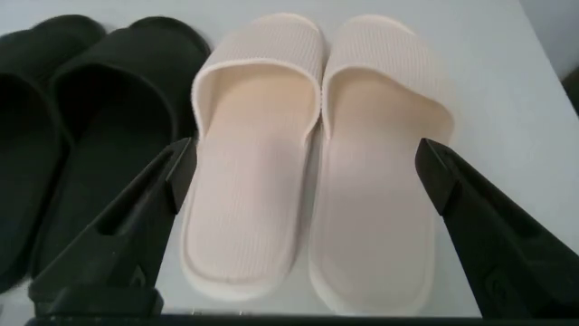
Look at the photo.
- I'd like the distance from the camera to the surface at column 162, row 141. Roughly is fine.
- ~0.28m
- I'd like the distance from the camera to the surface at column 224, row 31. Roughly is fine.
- ~0.31m
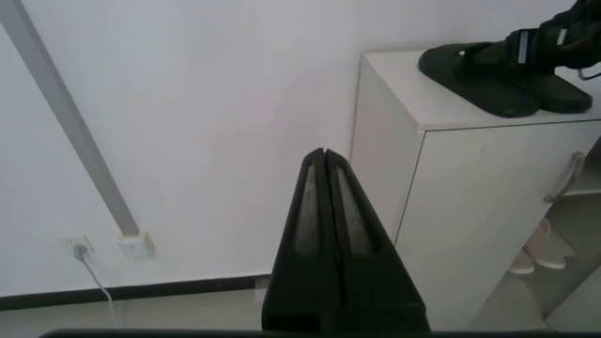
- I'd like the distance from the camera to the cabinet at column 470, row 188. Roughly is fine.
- ~0.41m
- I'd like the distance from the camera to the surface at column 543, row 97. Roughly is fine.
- ~0.36m
